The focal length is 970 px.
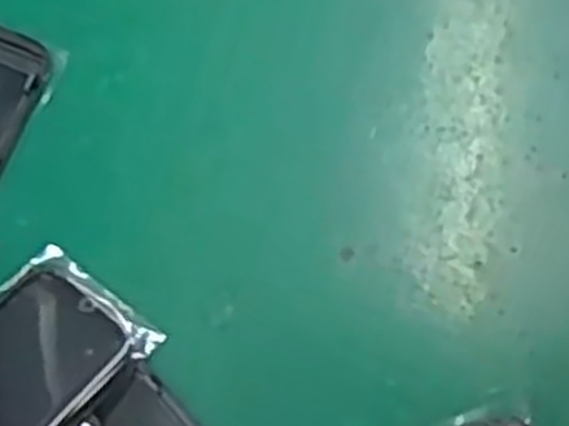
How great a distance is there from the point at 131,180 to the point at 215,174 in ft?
0.061

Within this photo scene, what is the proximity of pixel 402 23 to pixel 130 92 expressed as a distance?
64 millimetres

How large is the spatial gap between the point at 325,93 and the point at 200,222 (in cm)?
4.1

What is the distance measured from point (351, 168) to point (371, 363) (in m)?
0.044

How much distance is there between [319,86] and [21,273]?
0.254 ft

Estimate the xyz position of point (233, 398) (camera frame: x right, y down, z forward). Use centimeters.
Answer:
(-1.1, 3.9, 20.2)

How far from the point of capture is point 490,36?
0.724ft

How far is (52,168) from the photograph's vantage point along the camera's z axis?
0.221 metres

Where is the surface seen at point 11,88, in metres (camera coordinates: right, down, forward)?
(-0.062, -0.028, 0.228)

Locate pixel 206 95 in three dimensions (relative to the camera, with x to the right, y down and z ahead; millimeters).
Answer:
(-17, -27, 225)

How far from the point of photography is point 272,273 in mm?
211

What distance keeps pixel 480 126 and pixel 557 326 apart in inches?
1.89

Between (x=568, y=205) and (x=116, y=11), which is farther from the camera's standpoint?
(x=116, y=11)

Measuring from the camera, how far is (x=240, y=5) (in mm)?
229

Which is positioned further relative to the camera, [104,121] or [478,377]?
[104,121]

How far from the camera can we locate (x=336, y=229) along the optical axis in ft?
0.697

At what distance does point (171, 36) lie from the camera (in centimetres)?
22.9

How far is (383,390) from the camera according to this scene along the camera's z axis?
0.656ft

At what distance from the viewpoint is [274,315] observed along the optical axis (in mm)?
208

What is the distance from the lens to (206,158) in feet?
0.726
